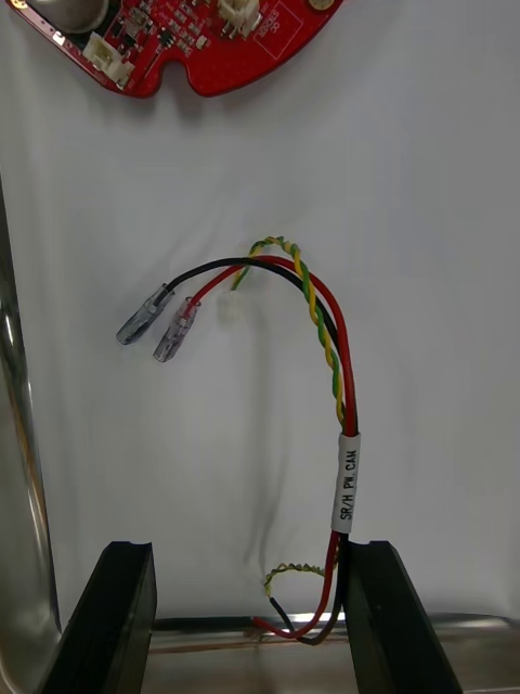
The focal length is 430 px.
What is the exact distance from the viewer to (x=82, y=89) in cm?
11.0

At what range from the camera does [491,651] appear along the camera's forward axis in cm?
18.7

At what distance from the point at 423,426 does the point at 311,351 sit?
5.4 centimetres

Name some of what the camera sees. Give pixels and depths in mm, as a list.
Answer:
- metal tray (22, 487): 145 mm
- circuit board (183, 45): 97 mm

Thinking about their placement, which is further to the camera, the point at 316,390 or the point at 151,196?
the point at 316,390

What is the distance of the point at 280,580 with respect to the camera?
0.181 meters

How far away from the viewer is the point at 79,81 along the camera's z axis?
10.9 centimetres

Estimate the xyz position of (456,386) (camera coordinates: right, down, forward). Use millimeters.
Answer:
(73, 14, 151)

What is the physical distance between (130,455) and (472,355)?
12.5cm

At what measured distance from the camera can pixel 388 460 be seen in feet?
0.530

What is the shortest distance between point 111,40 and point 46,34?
16 millimetres

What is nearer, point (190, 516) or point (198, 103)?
point (198, 103)

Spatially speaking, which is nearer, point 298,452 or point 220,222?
point 220,222

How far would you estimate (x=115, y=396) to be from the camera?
0.470ft

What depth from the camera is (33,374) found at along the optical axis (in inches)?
5.44

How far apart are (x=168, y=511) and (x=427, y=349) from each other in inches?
4.40

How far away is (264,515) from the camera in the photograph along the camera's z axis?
167mm

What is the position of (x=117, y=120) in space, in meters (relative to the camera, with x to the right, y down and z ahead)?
(-0.035, -0.060, 0.113)
